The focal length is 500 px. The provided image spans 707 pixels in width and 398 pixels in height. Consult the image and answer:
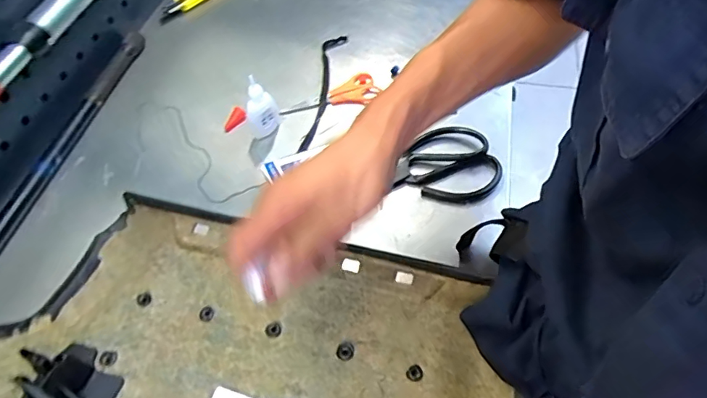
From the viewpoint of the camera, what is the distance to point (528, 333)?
15.17 inches

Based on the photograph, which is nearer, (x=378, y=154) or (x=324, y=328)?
(x=378, y=154)

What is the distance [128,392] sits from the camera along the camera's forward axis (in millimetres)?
417

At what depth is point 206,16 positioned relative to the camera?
75.2 cm

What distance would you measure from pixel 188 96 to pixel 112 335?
0.321m

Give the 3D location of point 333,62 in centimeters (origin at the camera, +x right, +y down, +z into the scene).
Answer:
(-2.6, -18.4, 66.5)

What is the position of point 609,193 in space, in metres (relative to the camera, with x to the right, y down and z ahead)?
(0.135, -0.003, 0.253)

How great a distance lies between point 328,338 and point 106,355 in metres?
0.179

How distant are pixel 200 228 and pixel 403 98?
0.787 feet

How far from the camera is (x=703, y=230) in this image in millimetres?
209

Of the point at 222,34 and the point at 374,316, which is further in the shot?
the point at 222,34

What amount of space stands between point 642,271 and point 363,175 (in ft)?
0.568

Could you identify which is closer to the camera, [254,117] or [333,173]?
[333,173]

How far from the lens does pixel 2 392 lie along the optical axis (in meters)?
0.428

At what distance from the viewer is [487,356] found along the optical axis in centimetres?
41.9

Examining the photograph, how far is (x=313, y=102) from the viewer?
63.3cm

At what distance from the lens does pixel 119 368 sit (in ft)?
1.405

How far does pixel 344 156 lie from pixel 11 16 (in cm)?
42.0

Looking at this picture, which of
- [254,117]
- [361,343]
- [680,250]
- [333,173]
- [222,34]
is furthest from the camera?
[222,34]

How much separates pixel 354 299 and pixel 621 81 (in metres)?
0.287

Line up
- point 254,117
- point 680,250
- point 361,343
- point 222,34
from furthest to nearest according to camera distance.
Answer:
point 222,34 → point 254,117 → point 361,343 → point 680,250

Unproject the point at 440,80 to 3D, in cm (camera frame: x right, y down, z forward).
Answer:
(6.3, -8.6, 35.2)

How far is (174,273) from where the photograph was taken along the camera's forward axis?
0.467 metres
